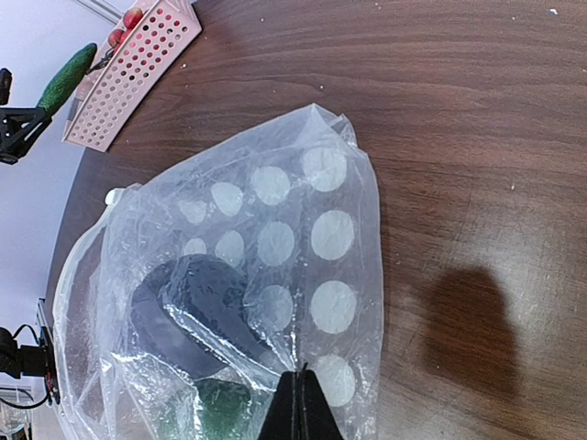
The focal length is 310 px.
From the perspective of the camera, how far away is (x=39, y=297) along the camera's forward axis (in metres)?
0.575

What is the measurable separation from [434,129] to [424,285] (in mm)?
87

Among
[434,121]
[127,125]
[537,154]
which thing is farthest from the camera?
[127,125]

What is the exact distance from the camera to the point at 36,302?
0.570 m

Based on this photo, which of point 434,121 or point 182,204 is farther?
point 182,204

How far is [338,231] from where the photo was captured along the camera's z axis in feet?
0.535

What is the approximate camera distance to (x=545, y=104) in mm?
125

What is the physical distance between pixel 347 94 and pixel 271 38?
0.433 feet

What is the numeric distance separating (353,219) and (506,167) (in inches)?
3.43

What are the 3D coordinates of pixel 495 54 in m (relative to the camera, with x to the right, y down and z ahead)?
(0.122, -0.101, 0.146)

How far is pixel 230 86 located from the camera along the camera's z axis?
28.3 cm

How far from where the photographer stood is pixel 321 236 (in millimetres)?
165

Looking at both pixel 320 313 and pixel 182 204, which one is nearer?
pixel 320 313

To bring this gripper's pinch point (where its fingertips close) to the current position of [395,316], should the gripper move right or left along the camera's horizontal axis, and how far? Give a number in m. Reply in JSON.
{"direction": "right", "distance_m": 0.048}

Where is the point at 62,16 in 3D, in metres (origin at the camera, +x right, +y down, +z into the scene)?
(-0.556, -0.475, 0.478)

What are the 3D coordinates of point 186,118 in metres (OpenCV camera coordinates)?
(-0.122, -0.109, 0.316)

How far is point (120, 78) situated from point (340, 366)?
0.450m

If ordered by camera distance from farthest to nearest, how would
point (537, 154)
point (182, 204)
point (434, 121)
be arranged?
1. point (182, 204)
2. point (434, 121)
3. point (537, 154)

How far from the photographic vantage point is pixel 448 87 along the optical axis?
16.1cm

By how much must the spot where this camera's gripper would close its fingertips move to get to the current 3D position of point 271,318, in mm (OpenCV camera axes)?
(-16, -1, 67)

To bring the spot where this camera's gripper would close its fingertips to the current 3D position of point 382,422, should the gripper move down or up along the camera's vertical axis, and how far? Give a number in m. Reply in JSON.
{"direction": "down", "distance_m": 0.052}

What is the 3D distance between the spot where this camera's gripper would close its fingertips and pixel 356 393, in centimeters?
6.2

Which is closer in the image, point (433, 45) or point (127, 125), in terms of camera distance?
point (433, 45)

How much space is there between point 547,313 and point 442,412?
6.8 cm

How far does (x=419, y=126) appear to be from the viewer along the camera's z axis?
0.545 ft

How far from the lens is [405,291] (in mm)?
148

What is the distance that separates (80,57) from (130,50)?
0.346ft
